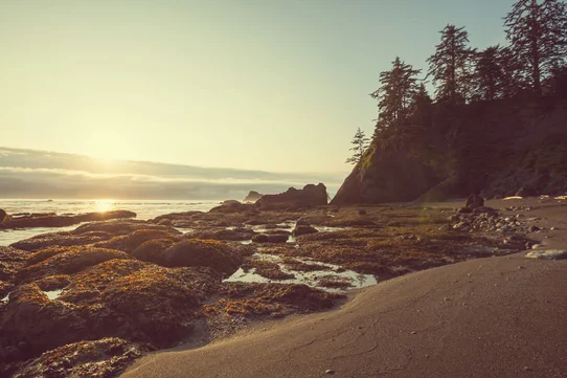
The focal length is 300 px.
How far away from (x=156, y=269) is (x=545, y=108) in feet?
198

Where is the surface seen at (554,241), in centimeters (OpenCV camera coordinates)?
(1283, 246, 1472)

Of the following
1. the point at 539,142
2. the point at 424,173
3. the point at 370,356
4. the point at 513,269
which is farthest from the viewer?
the point at 424,173

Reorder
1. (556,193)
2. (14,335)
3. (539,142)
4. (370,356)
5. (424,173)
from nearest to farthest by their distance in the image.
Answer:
1. (370,356)
2. (14,335)
3. (556,193)
4. (539,142)
5. (424,173)

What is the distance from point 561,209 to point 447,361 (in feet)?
85.8

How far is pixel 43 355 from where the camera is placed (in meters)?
5.95

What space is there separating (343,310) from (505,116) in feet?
192

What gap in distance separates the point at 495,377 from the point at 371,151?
61.1 meters

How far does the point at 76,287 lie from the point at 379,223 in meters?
26.3

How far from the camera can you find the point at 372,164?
58157 millimetres

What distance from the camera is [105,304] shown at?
7978 millimetres

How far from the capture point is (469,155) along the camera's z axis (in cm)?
4919

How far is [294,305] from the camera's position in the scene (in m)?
8.90

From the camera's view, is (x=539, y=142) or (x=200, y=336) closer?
(x=200, y=336)

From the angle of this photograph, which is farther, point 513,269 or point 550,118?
point 550,118

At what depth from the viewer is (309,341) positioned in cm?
599

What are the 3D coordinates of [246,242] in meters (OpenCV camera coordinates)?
(-2.88, 4.09, 22.91)

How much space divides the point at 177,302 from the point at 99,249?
7.53 meters

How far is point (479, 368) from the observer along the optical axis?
15.3 feet

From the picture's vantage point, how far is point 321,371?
487 cm

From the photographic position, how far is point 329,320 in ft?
23.7

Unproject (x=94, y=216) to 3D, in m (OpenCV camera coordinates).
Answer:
(-33.12, 4.76, 51.09)

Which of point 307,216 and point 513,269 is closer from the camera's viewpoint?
point 513,269
